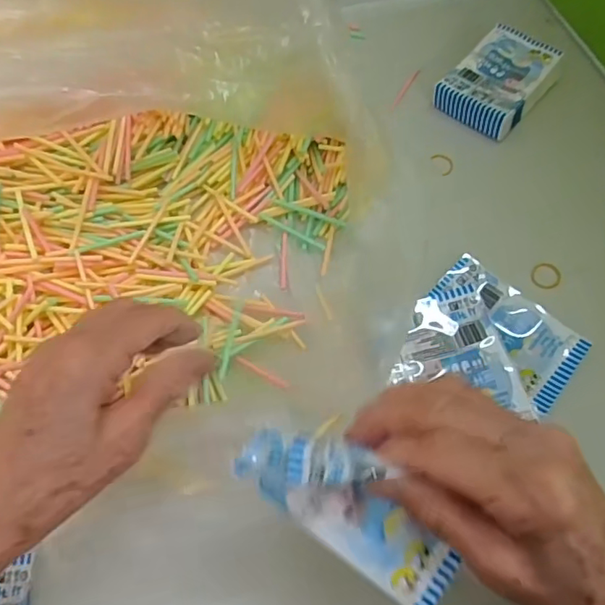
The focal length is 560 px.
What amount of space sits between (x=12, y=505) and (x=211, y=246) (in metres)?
0.245

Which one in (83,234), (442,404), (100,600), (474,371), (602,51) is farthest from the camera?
(602,51)

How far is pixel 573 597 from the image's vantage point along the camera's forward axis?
0.663 ft

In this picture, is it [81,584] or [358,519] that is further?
[81,584]

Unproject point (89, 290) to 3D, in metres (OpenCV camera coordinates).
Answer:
(-0.145, -0.008, 0.381)

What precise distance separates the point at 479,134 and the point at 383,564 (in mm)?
370

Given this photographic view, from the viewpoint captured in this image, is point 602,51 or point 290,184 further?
point 602,51

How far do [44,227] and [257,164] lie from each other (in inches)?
6.41

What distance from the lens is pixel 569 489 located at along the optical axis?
19.8cm

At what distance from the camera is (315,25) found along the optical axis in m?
0.349

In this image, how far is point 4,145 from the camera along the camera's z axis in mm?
407

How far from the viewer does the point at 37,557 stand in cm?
31.9

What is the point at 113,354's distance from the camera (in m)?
0.247

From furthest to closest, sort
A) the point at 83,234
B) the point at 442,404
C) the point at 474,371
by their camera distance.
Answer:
1. the point at 83,234
2. the point at 474,371
3. the point at 442,404

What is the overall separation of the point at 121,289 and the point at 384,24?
37.3 centimetres

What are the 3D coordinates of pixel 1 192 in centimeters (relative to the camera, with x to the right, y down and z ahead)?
(-20.9, -7.6, 39.1)

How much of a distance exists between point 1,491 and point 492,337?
0.285 metres

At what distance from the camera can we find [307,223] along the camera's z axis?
0.432m

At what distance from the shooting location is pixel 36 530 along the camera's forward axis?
21.6 cm

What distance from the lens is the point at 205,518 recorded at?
0.326 meters

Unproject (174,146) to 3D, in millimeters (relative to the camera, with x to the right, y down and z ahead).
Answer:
(-102, -124, 447)

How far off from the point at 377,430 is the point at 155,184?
286mm

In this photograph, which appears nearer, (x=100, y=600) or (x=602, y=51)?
(x=100, y=600)
